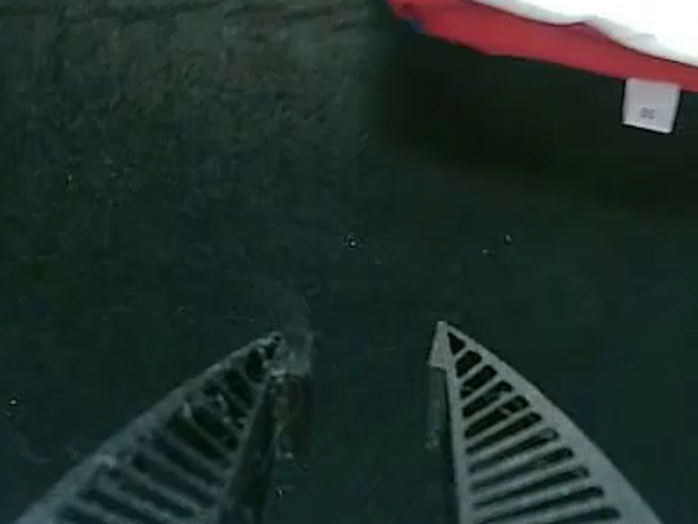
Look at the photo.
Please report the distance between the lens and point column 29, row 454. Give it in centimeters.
26.0 centimetres
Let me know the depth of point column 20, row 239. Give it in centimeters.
26.1 centimetres
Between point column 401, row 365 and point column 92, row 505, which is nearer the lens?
point column 92, row 505
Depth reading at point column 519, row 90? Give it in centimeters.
27.7 centimetres
